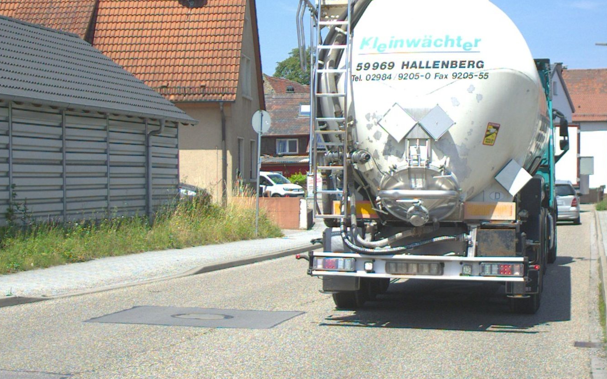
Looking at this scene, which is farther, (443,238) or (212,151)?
(212,151)

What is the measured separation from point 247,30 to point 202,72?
231 centimetres

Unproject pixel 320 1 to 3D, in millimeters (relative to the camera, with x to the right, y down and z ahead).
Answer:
(175, -1989, 16789)

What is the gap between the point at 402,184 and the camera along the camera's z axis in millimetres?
16448

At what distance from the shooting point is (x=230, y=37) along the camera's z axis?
50.4 m

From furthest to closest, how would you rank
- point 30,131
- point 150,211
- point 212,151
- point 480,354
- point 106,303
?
point 212,151 > point 150,211 > point 30,131 > point 106,303 > point 480,354

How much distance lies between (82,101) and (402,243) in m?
15.3

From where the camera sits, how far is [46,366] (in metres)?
13.1

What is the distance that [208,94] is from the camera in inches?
1920

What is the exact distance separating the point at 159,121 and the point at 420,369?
23.7 metres

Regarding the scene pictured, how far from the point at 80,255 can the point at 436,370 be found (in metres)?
14.6

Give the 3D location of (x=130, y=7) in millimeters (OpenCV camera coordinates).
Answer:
(-5678, -5972, 51777)

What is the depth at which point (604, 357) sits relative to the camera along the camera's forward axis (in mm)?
15059

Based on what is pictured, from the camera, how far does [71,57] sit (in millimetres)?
35092

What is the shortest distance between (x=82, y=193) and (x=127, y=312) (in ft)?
43.5

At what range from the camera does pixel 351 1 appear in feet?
55.3

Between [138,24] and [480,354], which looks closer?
[480,354]

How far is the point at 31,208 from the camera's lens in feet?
94.1

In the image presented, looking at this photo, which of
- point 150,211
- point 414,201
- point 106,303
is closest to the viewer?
point 414,201

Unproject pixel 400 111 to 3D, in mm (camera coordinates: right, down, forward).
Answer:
(1014, -814, 16454)

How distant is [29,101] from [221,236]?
940 cm

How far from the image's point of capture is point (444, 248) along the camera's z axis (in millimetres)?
16471

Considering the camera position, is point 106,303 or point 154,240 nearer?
point 106,303
